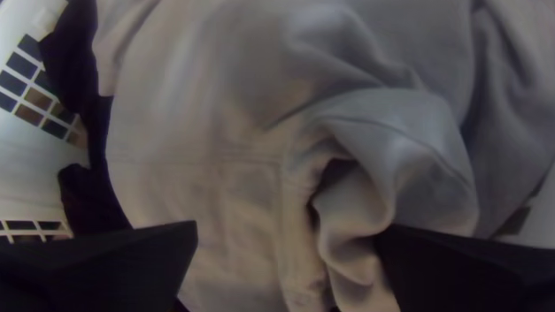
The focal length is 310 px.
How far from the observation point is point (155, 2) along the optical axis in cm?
20.1

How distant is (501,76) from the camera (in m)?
0.115

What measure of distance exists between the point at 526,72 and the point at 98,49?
0.285 m

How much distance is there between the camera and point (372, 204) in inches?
3.82

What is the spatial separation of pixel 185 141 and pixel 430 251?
131 millimetres

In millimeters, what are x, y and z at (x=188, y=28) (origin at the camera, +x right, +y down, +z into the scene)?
(-47, -68, 148)

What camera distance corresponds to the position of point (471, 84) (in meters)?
0.125

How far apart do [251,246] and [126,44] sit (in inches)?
6.74

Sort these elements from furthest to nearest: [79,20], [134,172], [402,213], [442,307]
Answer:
[79,20] > [134,172] > [402,213] > [442,307]

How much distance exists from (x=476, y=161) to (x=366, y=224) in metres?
0.073

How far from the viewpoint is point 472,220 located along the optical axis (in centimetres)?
10.1

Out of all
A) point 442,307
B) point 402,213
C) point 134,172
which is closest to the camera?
point 442,307

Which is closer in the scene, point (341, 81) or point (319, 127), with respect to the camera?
point (319, 127)

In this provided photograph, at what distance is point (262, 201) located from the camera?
156mm

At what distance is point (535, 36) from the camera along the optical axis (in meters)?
0.111

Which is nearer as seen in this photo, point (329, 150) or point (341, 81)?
point (329, 150)

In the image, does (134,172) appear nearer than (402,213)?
No

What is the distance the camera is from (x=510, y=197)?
0.111m

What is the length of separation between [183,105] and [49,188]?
234 mm

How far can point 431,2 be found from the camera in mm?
129

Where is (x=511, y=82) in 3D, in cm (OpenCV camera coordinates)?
(11.3, -3.5, 11.3)

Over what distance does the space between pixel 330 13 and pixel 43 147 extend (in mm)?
325

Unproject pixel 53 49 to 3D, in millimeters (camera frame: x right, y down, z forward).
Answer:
(-193, -90, 199)
